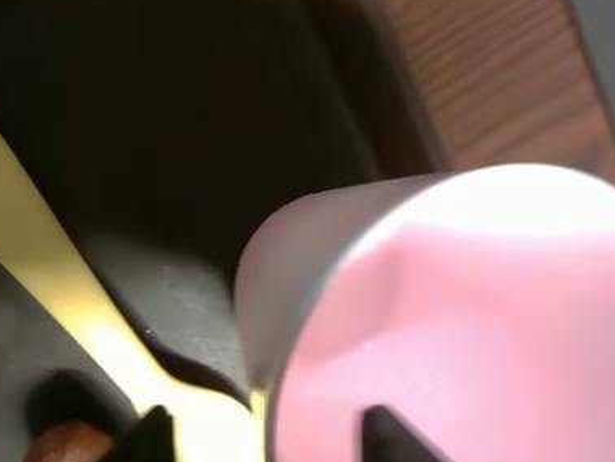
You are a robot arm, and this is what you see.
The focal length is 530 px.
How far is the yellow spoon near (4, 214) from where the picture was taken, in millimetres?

Approximately 131 mm.

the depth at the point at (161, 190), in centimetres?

Approximately 14.4 cm.

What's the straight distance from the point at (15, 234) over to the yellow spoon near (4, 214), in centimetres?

Approximately 0.6 cm.

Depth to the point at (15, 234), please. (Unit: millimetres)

Approximately 132 mm.

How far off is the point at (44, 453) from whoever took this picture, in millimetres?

Approximately 126 mm.

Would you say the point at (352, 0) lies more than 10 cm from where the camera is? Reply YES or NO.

YES.

